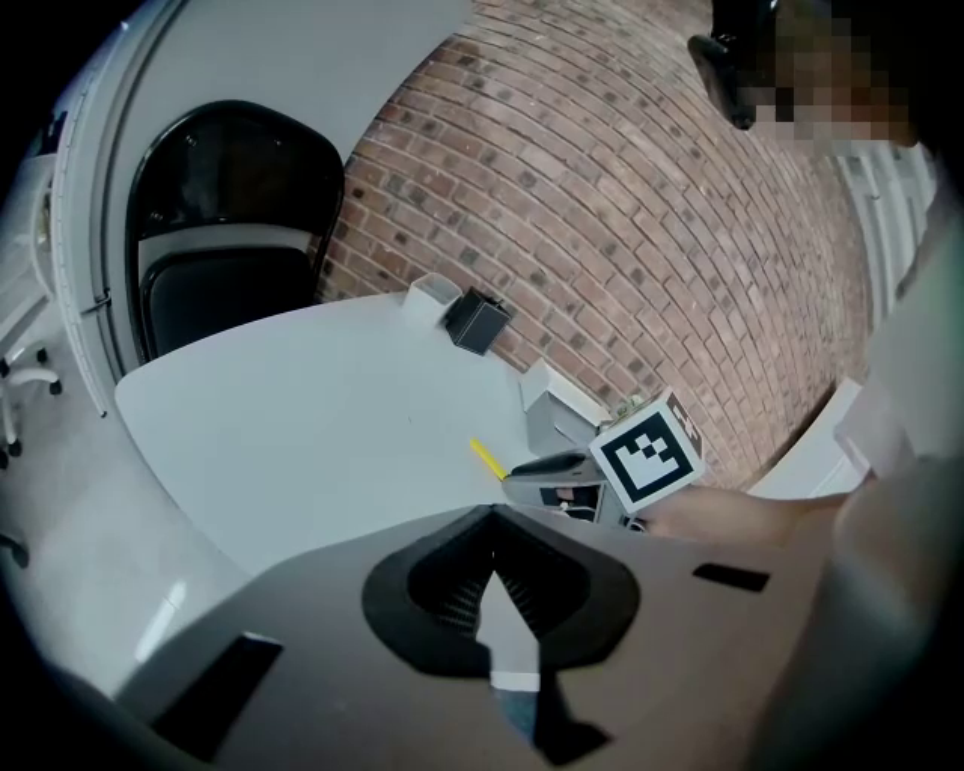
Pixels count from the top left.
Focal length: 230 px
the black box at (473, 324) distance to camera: 47.3 cm
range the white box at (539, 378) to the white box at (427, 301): 29.0 cm
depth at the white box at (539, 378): 47.7 cm
